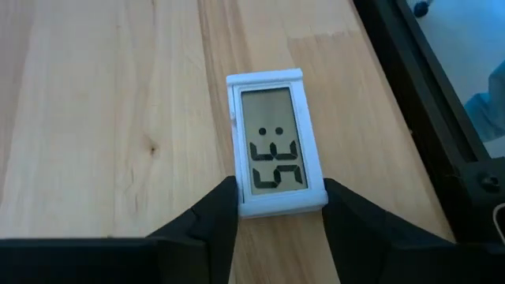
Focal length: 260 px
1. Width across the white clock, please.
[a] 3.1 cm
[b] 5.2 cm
a
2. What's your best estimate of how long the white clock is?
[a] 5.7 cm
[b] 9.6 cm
a
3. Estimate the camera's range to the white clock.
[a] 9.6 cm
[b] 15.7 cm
a
